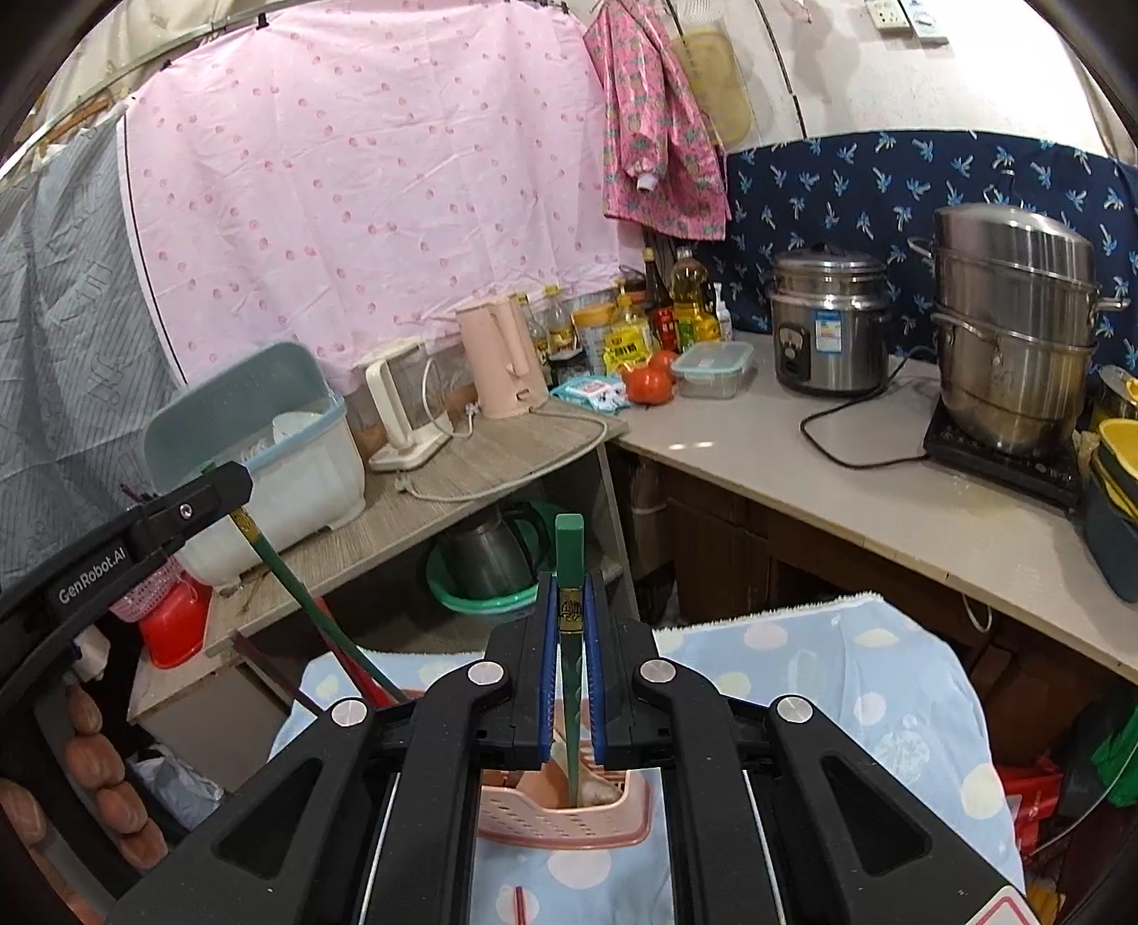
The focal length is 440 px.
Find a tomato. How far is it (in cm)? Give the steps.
Pixel: (646, 386)
Edges: (626, 386), (671, 386)
Span in pixels = 671 − 626 = 45 px
True span ≈ 9.0 cm
Depth = focal length × true span ÷ span in pixels = 440 × 9.0 ÷ 45 = 88.0 cm
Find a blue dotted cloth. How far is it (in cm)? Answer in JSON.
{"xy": [898, 691], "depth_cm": 26.2}
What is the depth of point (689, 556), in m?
0.978
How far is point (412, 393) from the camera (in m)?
0.785
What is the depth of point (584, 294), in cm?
109.5
